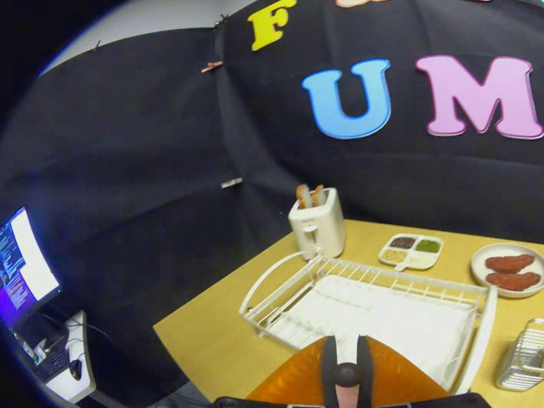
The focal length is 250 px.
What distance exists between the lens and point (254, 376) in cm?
35.2

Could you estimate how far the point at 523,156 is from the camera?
0.412 m

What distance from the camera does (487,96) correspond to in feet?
1.435

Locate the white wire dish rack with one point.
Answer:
[390, 288]

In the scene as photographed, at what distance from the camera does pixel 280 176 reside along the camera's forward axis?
1125 mm

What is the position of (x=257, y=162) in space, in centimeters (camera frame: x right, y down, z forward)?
(-7.2, -21.7, 114.0)

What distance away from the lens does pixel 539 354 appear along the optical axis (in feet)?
0.429

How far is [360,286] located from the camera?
497mm

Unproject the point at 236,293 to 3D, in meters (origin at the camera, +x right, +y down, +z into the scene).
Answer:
(-0.108, 0.269, 0.637)

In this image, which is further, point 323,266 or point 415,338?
point 323,266

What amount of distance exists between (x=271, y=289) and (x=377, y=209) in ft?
1.619

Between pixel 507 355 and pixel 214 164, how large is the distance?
4.009 feet

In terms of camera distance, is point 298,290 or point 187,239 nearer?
point 298,290

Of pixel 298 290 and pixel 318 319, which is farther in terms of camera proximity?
pixel 298 290

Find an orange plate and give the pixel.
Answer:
(297, 382)

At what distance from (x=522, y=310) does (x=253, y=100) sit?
4.081 ft

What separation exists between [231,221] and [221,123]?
54.0cm

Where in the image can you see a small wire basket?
[532,355]

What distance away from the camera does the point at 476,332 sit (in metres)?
0.256

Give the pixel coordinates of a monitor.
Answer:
[19, 265]

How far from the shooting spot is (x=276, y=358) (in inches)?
15.00

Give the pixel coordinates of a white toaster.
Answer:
[318, 221]
